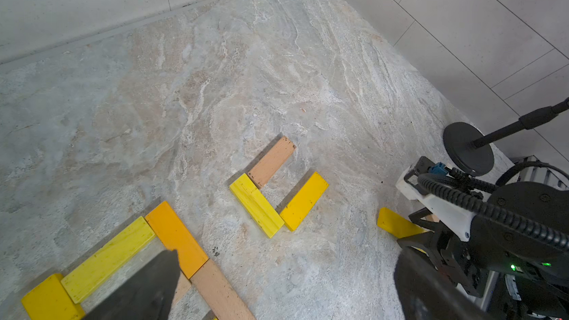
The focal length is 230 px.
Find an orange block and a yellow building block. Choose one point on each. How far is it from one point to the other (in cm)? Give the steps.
Orange block: at (163, 220), depth ~ 28.3 cm
Yellow building block: at (245, 190), depth ~ 32.6 cm
Offset across the image ~ 9.6 cm
Depth offset = 32.6 - 28.3 = 4.3 cm
Straight-line distance = sqrt(offset across the image**2 + depth offset**2) = sqrt(9.6**2 + 4.3**2) = 10.5 cm
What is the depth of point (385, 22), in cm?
65.4
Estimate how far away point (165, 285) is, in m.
0.081
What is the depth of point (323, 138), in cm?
41.3
